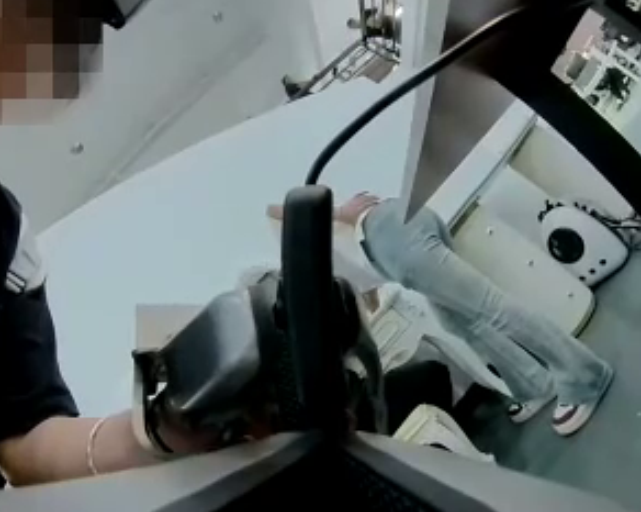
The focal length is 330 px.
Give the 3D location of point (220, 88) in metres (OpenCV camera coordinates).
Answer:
(-1.866, -3.082, 5.695)

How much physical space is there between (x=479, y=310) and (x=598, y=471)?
1.895 feet

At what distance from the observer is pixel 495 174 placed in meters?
1.45

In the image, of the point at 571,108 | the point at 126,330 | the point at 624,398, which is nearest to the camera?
the point at 571,108

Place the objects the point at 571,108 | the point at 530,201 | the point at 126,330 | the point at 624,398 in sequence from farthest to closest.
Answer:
the point at 126,330
the point at 530,201
the point at 624,398
the point at 571,108

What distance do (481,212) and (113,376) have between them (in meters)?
2.38

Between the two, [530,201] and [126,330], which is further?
[126,330]

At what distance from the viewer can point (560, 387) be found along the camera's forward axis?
831 mm

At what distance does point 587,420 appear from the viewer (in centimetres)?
79.3

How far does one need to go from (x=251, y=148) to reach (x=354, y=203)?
1.50 m

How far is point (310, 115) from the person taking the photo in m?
2.37

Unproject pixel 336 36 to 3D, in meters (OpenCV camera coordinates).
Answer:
(0.274, -4.242, 5.745)

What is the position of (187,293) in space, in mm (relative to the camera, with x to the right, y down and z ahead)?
(-852, 236, 2051)

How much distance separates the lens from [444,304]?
94.7 cm

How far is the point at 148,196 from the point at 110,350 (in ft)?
3.73

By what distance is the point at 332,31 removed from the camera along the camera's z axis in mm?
5577

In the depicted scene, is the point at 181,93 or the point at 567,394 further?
the point at 181,93

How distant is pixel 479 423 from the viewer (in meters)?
1.34

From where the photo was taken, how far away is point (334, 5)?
16.957ft

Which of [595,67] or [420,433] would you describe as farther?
[595,67]

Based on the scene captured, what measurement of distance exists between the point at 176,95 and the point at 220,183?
4.17m

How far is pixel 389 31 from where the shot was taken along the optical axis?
4.11 metres

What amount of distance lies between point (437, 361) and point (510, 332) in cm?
44.2
